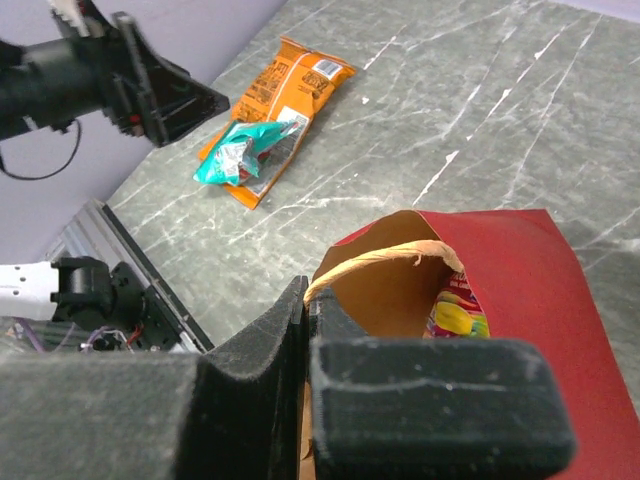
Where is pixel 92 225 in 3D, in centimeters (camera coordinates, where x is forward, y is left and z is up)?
(75.4, 45.4, 2.3)

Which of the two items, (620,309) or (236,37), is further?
(236,37)

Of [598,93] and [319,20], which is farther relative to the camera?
[319,20]

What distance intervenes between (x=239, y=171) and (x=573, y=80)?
18.80 inches

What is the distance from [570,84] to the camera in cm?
51.4

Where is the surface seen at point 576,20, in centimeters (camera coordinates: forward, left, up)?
(54.4, -34.8, 30.3)

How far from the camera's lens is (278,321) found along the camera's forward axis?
3.91 inches

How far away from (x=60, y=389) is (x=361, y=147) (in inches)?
23.08

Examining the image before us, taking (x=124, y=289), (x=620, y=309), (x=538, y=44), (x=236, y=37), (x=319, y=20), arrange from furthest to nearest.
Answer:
1. (x=236, y=37)
2. (x=319, y=20)
3. (x=124, y=289)
4. (x=538, y=44)
5. (x=620, y=309)

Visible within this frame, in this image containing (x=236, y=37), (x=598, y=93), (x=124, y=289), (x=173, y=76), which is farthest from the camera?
(x=236, y=37)

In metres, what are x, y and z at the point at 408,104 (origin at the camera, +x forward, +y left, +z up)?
(0.594, -0.123, 0.201)

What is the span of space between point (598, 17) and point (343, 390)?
2.279ft

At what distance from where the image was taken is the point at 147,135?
1.117 feet

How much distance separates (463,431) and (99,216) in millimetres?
854

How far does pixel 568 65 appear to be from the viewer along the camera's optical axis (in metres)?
0.52

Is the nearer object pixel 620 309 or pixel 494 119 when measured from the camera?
pixel 620 309

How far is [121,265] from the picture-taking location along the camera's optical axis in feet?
2.22

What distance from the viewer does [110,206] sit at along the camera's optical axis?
2.495 feet

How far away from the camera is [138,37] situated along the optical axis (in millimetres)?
286

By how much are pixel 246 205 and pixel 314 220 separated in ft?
0.42

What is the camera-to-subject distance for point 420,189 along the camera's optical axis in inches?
21.12

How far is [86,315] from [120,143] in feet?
1.24

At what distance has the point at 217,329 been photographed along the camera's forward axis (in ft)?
1.88
